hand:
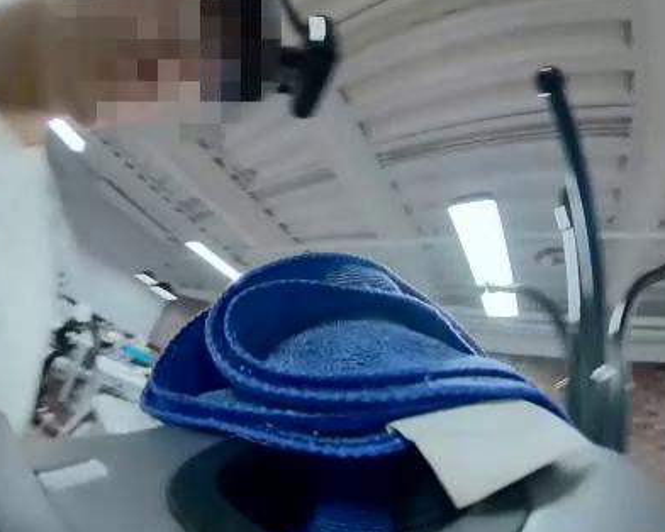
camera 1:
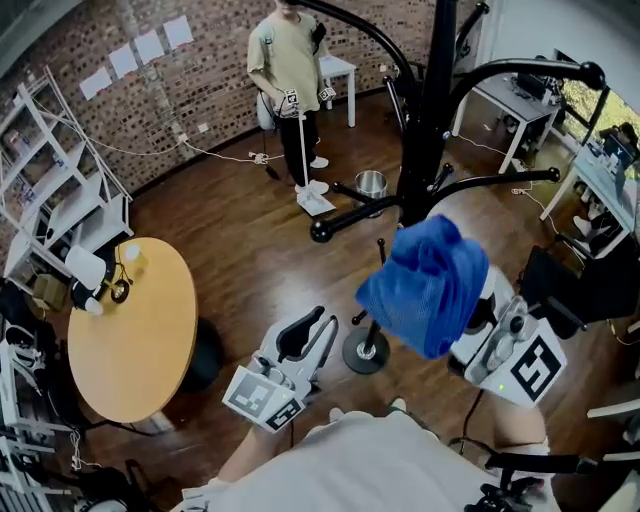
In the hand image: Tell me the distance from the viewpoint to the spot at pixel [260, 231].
Roughly 2.75 m.

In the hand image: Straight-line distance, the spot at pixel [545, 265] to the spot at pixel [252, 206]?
Looks like 2.85 m.

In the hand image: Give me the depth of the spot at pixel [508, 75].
The camera is 0.87 m from the spot at pixel [508, 75].

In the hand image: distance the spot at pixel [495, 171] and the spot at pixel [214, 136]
roughly 2.17 m

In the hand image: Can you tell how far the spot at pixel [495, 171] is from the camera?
Its depth is about 1.33 m.

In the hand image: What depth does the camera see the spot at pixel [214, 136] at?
Close to 1.99 m.

